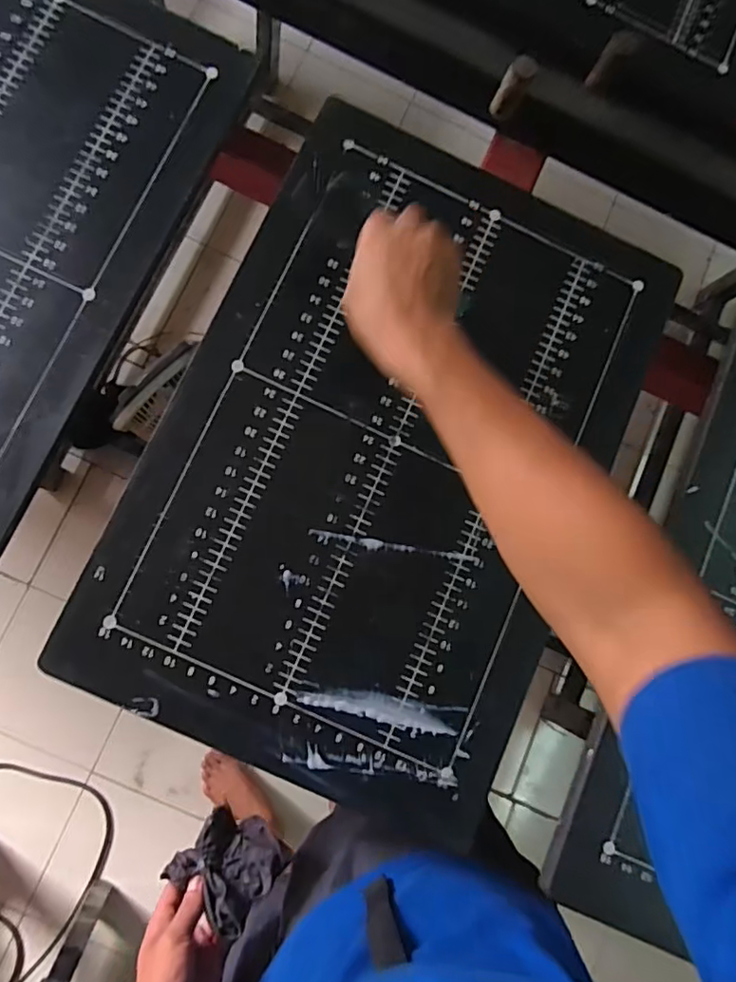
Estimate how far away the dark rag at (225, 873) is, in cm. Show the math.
Edges: (281, 839), (208, 925)
True size ≈ 11.2 cm
Size in the image = √((281 − 208)² + (925 − 839)²) = 113 px
Focal length ≈ 570 px
Depth = focal length × true size / size in the image = 570 × 11.2 / 113 = 56.5 cm
